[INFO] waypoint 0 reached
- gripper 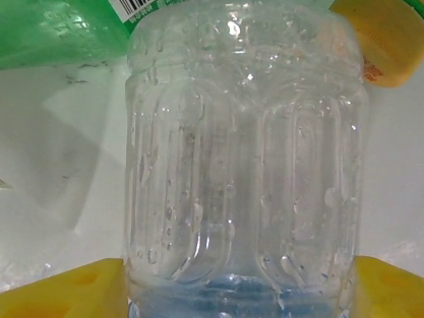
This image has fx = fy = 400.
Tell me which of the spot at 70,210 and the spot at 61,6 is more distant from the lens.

spot at 70,210

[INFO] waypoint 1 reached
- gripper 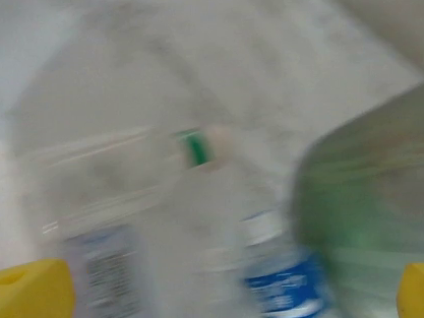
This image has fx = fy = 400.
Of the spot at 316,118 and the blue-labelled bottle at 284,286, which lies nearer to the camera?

blue-labelled bottle at 284,286

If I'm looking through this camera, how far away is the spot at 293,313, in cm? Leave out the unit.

29.9

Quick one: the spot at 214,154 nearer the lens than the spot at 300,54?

yes

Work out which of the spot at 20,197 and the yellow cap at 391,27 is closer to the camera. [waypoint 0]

yellow cap at 391,27

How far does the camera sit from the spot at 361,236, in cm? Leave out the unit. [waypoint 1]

29.9

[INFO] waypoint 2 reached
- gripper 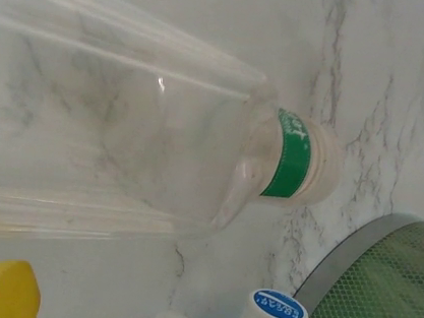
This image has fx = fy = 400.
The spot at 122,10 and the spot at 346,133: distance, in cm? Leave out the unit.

14.3

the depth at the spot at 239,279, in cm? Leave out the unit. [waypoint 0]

8.0

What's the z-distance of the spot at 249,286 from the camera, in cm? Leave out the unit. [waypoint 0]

7.9

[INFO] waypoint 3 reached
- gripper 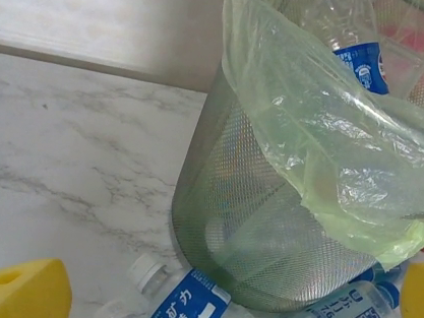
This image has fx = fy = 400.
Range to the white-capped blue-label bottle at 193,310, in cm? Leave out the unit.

33.0

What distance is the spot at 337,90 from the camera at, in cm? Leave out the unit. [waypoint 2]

20.9

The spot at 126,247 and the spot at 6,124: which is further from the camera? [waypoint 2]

spot at 126,247

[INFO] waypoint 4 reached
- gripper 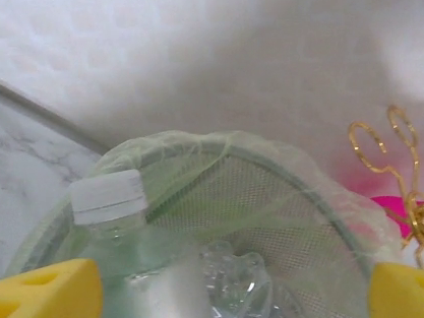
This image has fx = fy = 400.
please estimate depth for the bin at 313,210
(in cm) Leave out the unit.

30.3

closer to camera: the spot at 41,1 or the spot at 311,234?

spot at 311,234

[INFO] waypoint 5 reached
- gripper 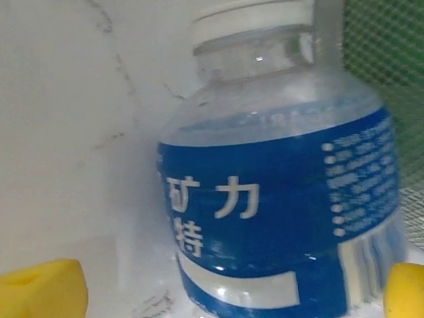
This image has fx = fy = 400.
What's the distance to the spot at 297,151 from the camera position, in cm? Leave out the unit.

8.2

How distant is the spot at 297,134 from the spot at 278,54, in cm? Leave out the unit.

2.8

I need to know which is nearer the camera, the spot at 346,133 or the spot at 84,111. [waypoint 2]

spot at 84,111

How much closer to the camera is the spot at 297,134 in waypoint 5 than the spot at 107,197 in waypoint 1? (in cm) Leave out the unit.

23.3

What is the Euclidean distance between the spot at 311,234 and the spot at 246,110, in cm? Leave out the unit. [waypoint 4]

19.8

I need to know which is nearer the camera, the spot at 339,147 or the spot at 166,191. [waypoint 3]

spot at 339,147

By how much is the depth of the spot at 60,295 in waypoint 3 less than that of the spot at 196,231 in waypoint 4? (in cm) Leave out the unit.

25.2

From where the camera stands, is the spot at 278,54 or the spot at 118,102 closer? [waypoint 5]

spot at 278,54

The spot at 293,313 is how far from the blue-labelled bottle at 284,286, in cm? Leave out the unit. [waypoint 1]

2.2

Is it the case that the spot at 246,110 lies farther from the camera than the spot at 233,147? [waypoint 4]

yes

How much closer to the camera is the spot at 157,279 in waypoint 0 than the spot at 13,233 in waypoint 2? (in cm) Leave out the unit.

5.5

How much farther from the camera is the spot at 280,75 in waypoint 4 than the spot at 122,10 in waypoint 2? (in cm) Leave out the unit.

28.4

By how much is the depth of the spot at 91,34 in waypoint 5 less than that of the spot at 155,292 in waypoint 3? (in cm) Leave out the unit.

23.3

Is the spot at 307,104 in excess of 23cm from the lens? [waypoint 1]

yes

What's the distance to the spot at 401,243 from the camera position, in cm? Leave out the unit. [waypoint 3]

26.9

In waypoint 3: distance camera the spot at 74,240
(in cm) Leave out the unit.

40.2

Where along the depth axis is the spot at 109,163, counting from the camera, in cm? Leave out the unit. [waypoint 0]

13.5

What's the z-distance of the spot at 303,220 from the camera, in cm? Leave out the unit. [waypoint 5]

8.3

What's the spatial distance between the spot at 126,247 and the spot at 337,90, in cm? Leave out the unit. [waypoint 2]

13.3

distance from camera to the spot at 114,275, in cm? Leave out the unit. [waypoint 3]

39.1

